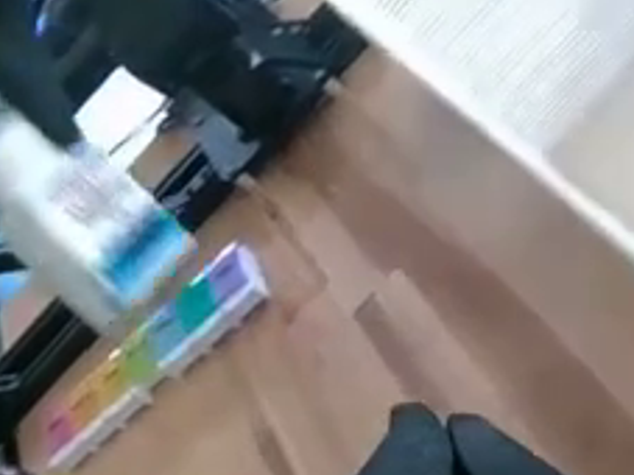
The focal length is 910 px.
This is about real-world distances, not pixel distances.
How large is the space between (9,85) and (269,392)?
317 mm

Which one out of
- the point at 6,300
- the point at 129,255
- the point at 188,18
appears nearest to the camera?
the point at 129,255

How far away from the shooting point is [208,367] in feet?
2.25

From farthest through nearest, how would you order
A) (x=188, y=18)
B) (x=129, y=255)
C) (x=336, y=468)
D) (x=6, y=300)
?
(x=6, y=300), (x=188, y=18), (x=336, y=468), (x=129, y=255)

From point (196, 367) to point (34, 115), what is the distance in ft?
1.17

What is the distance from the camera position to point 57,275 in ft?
1.24

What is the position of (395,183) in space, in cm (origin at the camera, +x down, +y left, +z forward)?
(-3.8, -5.7, 64.7)

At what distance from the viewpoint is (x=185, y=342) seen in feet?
2.25

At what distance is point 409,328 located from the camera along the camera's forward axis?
22.02 inches

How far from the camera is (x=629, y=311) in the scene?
457 millimetres

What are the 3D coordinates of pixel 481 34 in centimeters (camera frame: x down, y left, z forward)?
(-10.4, -8.6, 47.3)

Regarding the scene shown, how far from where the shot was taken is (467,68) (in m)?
0.48

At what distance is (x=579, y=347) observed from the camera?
467mm

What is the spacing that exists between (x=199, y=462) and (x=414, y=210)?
9.01 inches

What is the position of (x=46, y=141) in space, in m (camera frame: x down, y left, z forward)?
(-0.038, 0.108, 0.376)

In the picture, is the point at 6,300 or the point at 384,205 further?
the point at 6,300

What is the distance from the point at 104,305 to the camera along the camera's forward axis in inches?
15.03

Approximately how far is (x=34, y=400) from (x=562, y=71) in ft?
1.84

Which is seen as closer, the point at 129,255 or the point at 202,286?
the point at 129,255

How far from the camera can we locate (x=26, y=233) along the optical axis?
1.236 ft

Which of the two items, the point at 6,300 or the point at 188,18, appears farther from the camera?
the point at 6,300

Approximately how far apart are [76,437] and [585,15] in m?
0.49

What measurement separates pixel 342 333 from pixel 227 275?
0.414 feet
